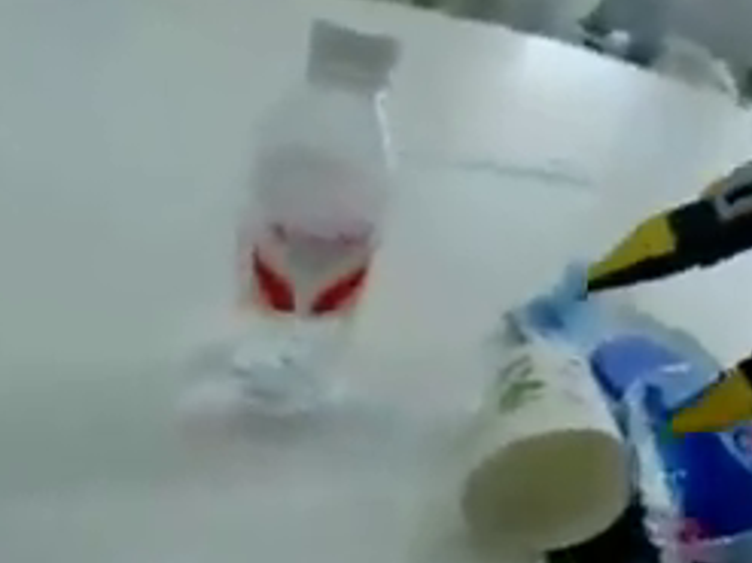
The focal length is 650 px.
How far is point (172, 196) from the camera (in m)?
0.405
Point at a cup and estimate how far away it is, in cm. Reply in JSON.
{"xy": [543, 491], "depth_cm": 25.2}
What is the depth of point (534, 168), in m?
0.604
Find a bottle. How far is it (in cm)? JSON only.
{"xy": [321, 181], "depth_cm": 21.9}
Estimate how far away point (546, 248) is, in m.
0.490
